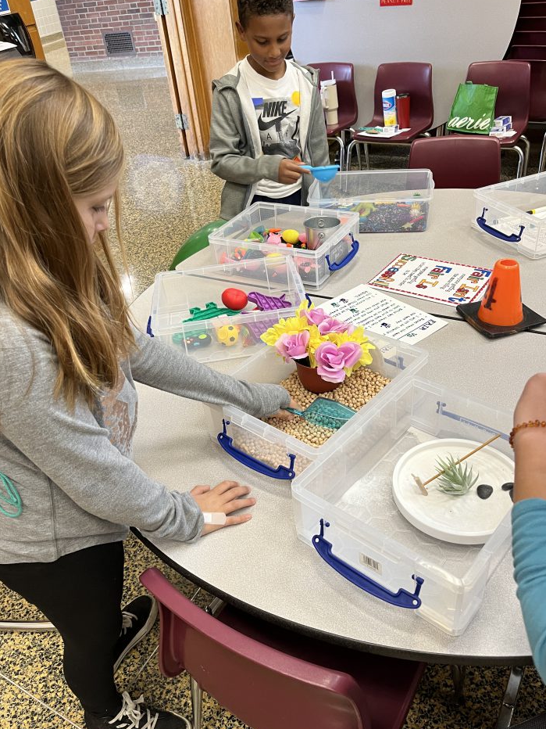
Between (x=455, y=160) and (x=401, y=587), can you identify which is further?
(x=455, y=160)

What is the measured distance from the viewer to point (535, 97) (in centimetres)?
406

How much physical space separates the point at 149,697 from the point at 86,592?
57cm

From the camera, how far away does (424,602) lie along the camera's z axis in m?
0.84

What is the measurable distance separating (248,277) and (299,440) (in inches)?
33.3

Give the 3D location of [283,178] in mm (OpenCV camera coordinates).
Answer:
(35, -636, 2020)

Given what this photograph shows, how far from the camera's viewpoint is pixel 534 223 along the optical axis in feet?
5.66

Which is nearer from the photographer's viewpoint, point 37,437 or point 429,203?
point 37,437

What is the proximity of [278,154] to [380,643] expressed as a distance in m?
1.89

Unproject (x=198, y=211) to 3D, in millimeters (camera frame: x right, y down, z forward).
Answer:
(-533, -1097, 4230)

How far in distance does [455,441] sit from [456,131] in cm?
312

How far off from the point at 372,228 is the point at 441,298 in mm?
507

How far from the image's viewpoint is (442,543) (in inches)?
37.3

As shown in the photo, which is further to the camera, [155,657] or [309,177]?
[309,177]

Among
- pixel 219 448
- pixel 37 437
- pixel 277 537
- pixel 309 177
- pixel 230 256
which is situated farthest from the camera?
pixel 309 177

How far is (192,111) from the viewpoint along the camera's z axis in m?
4.94

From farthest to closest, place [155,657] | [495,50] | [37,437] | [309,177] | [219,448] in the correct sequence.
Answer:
1. [495,50]
2. [309,177]
3. [155,657]
4. [219,448]
5. [37,437]

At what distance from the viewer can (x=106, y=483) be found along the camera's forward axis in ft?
2.97

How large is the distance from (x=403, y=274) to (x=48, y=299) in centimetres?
120

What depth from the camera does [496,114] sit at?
3800 millimetres

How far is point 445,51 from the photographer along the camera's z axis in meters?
4.16

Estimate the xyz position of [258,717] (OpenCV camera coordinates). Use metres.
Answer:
(-0.02, 0.55, 0.92)

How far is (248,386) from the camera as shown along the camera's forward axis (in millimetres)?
1161
